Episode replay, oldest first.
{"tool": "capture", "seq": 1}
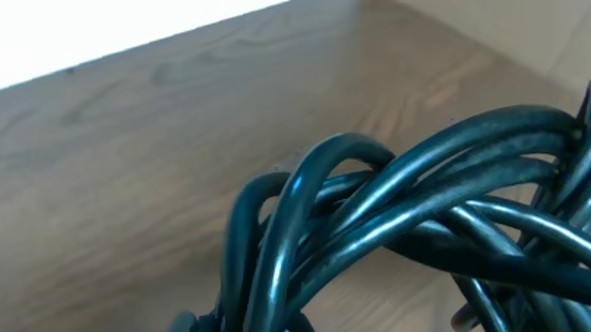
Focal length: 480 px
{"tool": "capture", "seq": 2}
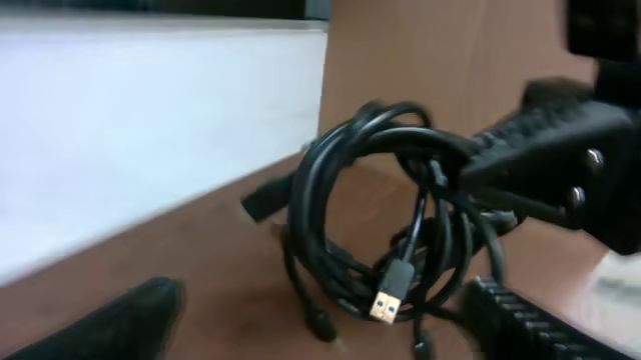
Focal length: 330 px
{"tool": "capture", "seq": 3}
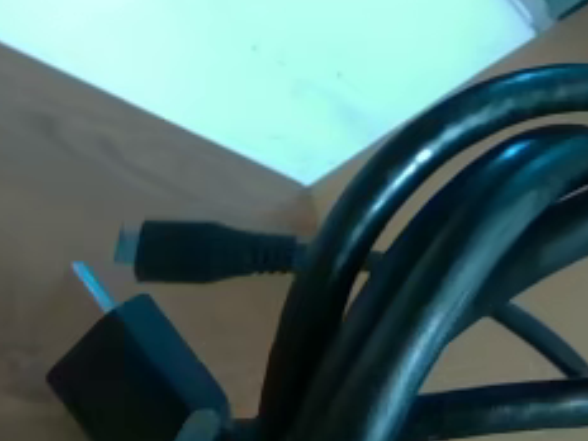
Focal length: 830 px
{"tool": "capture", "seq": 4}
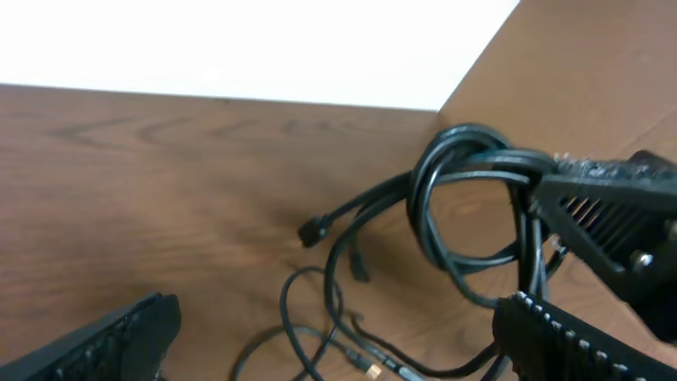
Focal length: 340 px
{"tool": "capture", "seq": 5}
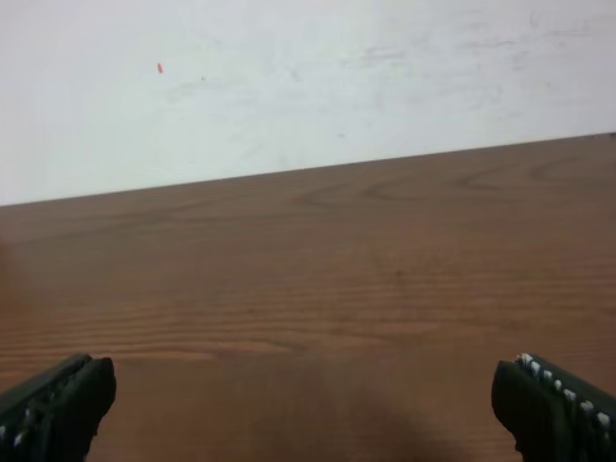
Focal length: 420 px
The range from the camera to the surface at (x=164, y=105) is five hundred sixty-eight millimetres.
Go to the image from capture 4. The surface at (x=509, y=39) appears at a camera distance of eight hundred fifty-three millimetres.
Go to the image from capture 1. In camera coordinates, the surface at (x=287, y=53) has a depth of seven hundred forty-three millimetres.
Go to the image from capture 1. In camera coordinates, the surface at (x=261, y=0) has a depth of eight hundred twenty millimetres.
